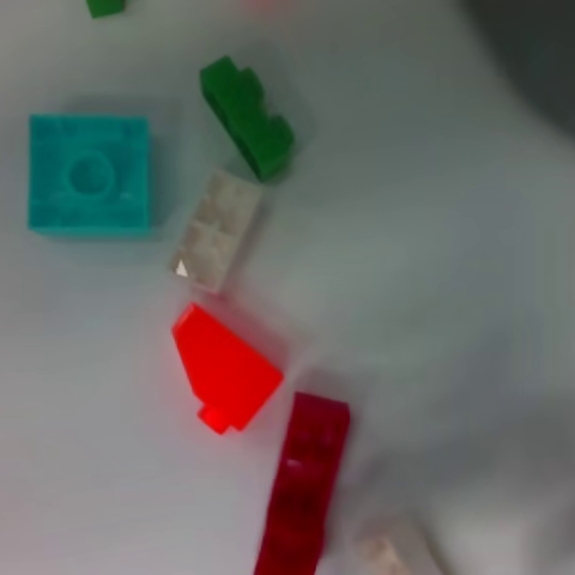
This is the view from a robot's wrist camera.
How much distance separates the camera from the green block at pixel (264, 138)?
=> 19.9 centimetres.
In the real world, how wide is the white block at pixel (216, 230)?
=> 1.5 centimetres.
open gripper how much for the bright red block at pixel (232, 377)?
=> 1.9 centimetres.
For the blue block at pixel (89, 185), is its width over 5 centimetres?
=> Nope.
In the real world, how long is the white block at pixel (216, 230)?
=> 3.2 centimetres.
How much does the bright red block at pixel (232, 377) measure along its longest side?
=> 2.8 centimetres.
